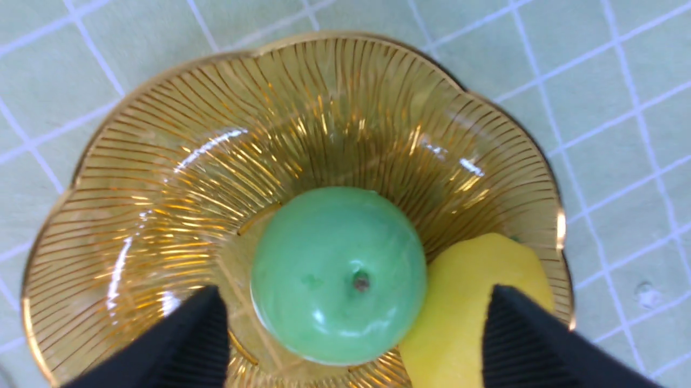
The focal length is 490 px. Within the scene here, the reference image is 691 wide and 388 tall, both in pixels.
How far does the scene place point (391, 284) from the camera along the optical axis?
0.635 ft

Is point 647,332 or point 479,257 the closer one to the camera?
point 479,257

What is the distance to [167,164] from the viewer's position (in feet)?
0.733

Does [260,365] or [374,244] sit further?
[260,365]

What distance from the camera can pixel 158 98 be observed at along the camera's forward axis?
20.6 centimetres

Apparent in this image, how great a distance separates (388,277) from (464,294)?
4.4cm

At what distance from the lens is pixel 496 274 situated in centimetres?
21.8

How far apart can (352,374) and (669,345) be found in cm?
19.6

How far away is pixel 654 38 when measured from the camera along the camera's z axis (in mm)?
266

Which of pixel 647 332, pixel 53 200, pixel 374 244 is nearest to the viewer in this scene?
pixel 374 244

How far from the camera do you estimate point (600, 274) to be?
285 mm

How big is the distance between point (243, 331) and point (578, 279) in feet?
0.629

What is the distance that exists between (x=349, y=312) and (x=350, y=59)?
4.38 inches

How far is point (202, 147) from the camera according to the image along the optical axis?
0.226 metres

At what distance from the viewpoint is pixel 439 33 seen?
24.9cm

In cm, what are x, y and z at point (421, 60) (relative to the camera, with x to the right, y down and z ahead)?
(3.3, -6.3, 22.0)

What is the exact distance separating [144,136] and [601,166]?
0.784 ft

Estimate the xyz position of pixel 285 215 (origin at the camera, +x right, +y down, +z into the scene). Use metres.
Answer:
(-0.026, 0.006, 0.206)

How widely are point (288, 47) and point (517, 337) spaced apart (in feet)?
0.507

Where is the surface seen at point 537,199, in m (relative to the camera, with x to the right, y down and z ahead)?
(0.092, 0.000, 0.239)

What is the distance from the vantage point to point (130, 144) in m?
0.211

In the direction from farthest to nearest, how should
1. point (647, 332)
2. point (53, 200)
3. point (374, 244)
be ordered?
point (647, 332), point (53, 200), point (374, 244)

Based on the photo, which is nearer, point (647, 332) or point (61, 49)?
point (61, 49)
